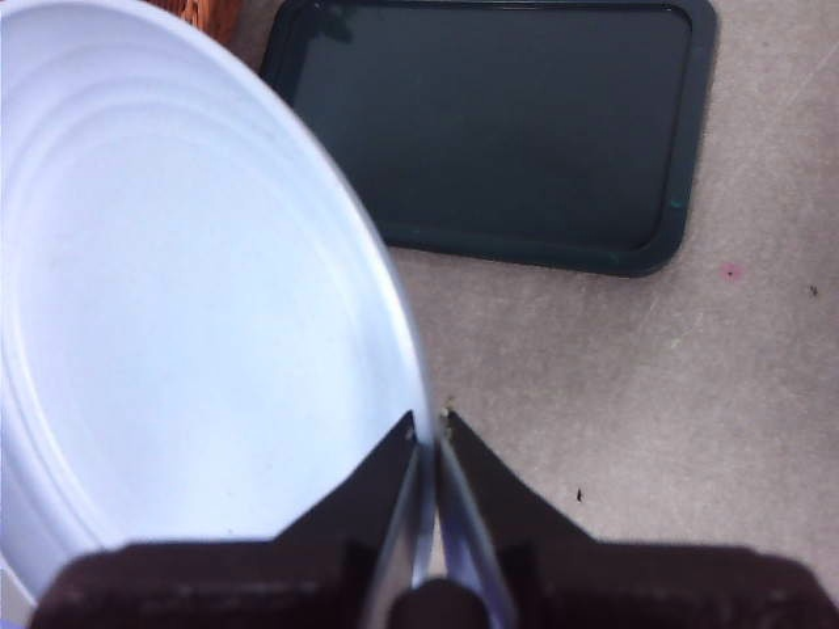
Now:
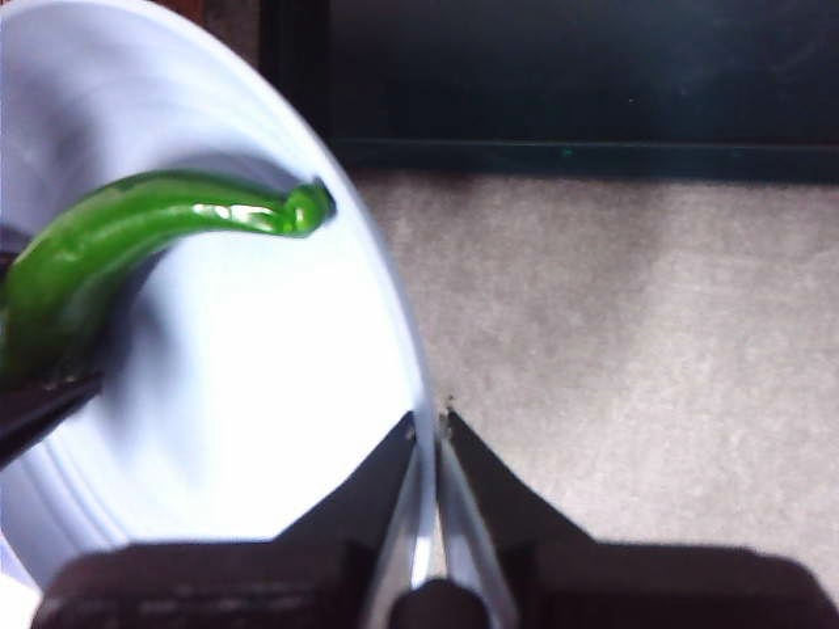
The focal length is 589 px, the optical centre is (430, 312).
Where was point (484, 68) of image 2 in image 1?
[377, 183]
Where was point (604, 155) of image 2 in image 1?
[436, 236]
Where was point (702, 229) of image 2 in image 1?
[483, 282]
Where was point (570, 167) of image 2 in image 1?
[417, 240]
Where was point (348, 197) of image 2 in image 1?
[305, 188]
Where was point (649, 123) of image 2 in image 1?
[460, 223]
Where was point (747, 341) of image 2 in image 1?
[501, 344]
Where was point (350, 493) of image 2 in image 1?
on the gripper
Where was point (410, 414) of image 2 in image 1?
on the gripper
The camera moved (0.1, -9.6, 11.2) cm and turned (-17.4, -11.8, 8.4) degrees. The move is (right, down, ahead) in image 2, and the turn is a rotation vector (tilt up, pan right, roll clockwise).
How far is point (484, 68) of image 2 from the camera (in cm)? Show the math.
Same point in image 1: (377, 183)
Lens distortion: small
Corrected for the turn = (377, 183) rotated by (17.4, 11.8, -8.4) degrees = (465, -23)
Disparity in y = -23 - 68 = -91 px
Pixels from centre = -23 - 312 = -335 px
Depth = (focal length × move down - pixels from centre × move ahead) / disparity = (589 × (-9.6) - (-335) × 11.2) / (-91) = (-5654.4 - (-3752)) / (-91) = -1902.4 / (-91) = 20.9 cm
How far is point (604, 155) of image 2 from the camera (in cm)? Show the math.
Same point in image 1: (436, 236)
Lens distortion: small
Corrected for the turn = (436, 236) rotated by (17.4, 11.8, -8.4) degrees = (539, 27)
Disparity in y = 27 - 155 = -128 px
Pixels from centre = 27 - 312 = -285 px
Depth = (focal length × move down - pixels from centre × move ahead) / disparity = (589 × (-9.6) - (-285) × 11.2) / (-128) = (-5654.4 - (-3192)) / (-128) = -2462.4 / (-128) = 19.2 cm
